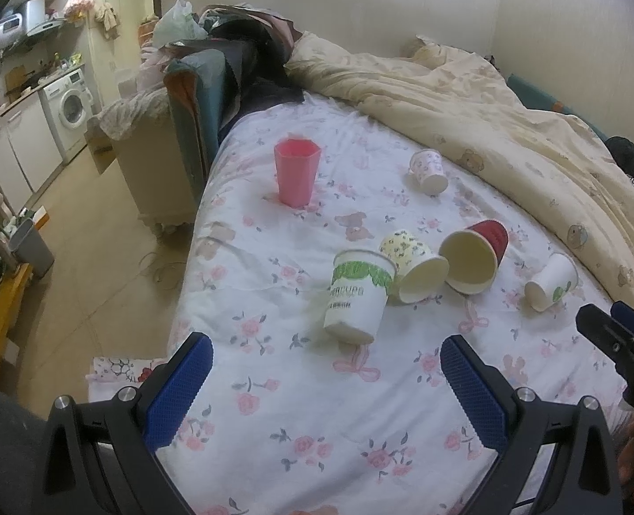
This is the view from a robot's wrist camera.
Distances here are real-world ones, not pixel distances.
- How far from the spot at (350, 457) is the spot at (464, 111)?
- about 90 cm
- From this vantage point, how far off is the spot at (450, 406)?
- about 23 cm
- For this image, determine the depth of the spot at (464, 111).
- about 66 cm
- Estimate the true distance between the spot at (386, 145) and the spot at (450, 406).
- about 54 cm
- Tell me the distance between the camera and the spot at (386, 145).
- about 58 cm
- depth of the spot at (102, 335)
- about 72 cm
